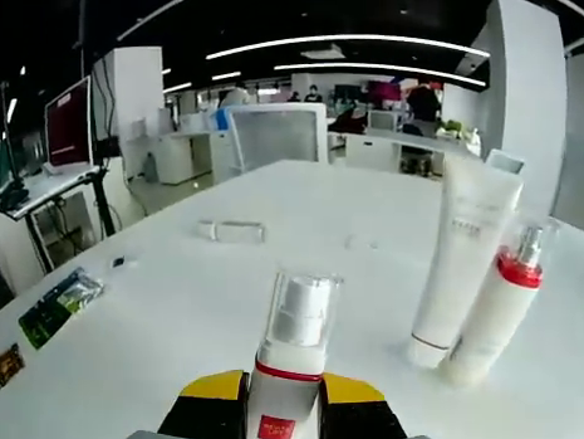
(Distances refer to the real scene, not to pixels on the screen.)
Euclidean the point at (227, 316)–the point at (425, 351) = 8.1 inches.
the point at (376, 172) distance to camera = 35.0 inches.
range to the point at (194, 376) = 7.7 inches.
